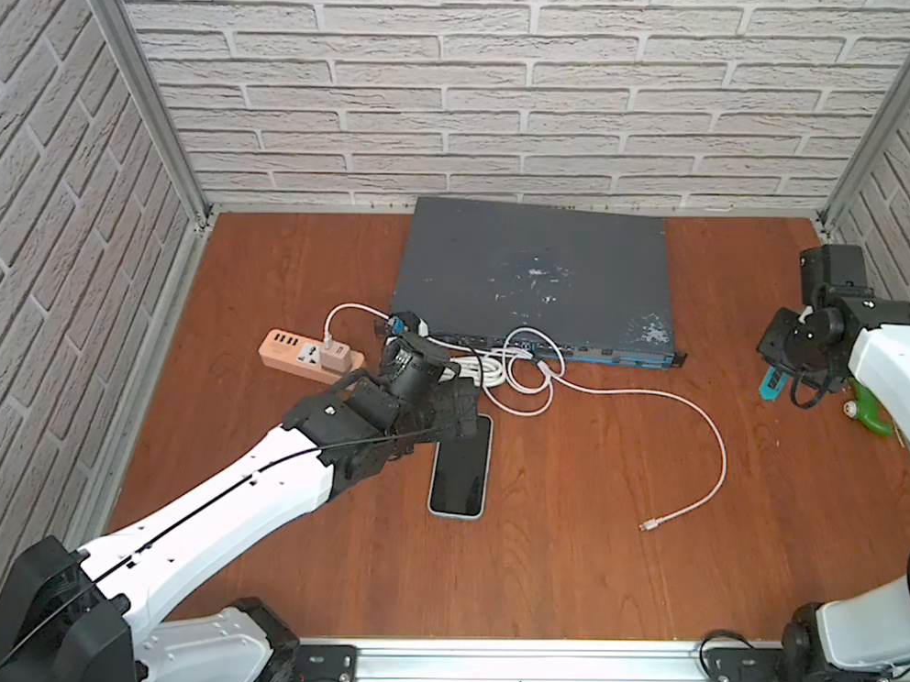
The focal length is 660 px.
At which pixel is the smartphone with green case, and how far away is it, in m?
(460, 482), 1.085 m
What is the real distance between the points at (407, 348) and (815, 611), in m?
0.49
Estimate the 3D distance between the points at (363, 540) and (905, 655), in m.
0.59
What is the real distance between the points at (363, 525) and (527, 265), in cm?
47.6
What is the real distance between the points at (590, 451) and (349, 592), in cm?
37.0
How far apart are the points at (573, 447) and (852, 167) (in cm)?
71.7
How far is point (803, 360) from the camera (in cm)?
76.3
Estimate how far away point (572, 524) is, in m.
0.88
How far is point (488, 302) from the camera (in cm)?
105.4
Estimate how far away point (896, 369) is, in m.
0.57
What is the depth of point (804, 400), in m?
0.99
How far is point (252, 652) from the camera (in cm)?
62.4
